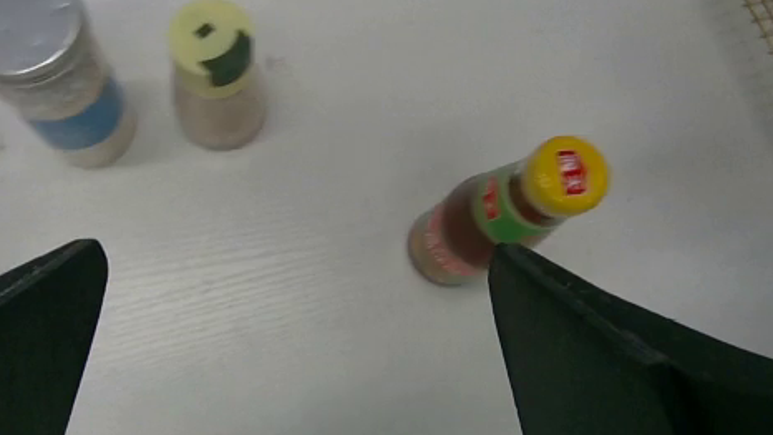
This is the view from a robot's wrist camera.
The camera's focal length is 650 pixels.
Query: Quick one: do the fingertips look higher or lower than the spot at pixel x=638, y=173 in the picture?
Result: Lower.
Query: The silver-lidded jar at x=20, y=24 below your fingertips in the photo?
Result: No.
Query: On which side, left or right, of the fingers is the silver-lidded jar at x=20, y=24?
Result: left
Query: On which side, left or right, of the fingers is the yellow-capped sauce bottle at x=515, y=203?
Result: right
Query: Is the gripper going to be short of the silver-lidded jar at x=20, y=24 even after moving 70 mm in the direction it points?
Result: Yes.
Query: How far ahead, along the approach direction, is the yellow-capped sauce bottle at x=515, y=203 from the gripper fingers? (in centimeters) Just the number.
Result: 8.8
